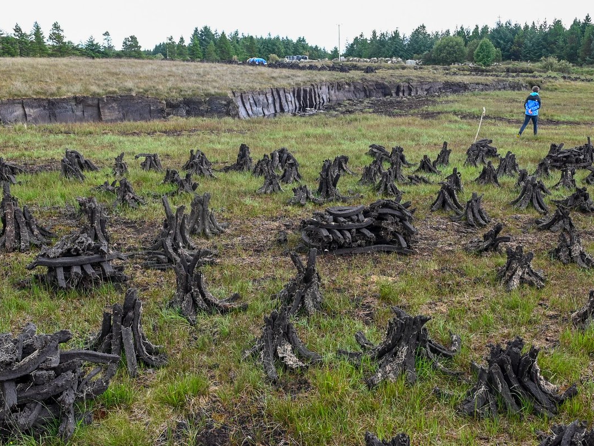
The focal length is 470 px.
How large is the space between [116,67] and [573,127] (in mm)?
31209

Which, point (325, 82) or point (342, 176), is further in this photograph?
point (325, 82)

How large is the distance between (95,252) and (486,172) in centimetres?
923

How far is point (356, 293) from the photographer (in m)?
5.71

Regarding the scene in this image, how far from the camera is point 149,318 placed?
4928mm

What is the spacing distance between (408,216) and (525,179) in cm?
501

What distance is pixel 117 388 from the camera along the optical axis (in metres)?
3.70

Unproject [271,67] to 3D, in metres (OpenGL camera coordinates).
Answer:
(-2.68, 16.70, -51.04)

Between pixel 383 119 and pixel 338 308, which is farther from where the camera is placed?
pixel 383 119

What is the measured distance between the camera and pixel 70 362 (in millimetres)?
3401

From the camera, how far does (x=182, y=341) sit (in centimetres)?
455

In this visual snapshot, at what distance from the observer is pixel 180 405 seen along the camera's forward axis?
364cm

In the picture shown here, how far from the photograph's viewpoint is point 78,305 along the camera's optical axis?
519 centimetres

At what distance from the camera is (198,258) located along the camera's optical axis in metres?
5.02

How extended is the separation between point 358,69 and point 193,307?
54382mm

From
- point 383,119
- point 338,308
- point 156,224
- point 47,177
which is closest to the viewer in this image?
point 338,308

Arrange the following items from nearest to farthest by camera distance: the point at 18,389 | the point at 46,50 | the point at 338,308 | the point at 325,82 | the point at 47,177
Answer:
the point at 18,389, the point at 338,308, the point at 47,177, the point at 325,82, the point at 46,50

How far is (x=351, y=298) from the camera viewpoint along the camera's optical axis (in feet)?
18.4

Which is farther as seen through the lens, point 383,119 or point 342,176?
point 383,119

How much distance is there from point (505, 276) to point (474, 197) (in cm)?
303

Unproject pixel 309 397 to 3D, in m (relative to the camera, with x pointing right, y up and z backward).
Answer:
(0.10, -1.36, -3.71)

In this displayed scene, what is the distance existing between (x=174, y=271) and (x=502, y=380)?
3.81 metres

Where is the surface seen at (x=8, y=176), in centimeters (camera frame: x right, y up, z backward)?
(-632, 103, -1046)
